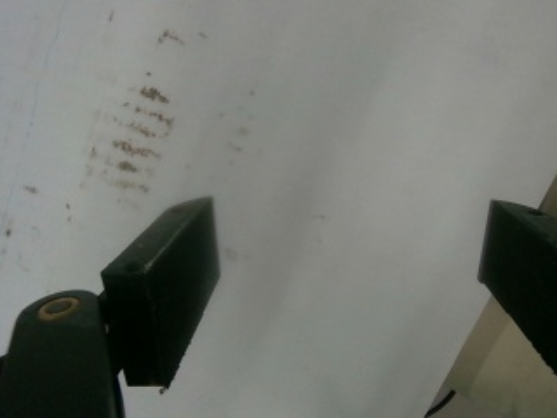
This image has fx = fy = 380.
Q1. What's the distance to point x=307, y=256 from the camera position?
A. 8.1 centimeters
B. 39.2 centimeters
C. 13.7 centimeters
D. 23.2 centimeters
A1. D. 23.2 centimeters

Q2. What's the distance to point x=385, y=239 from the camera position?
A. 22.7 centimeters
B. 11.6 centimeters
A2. A. 22.7 centimeters

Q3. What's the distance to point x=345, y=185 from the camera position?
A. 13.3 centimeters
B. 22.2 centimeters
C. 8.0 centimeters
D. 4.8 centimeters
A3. B. 22.2 centimeters

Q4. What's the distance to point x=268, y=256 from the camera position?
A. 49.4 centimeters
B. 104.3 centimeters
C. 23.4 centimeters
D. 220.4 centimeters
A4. C. 23.4 centimeters

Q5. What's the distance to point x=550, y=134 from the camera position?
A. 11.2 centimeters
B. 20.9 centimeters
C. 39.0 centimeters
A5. B. 20.9 centimeters

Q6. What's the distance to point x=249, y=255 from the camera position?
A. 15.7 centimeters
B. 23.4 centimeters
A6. B. 23.4 centimeters

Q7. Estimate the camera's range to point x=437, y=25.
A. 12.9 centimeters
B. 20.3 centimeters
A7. B. 20.3 centimeters

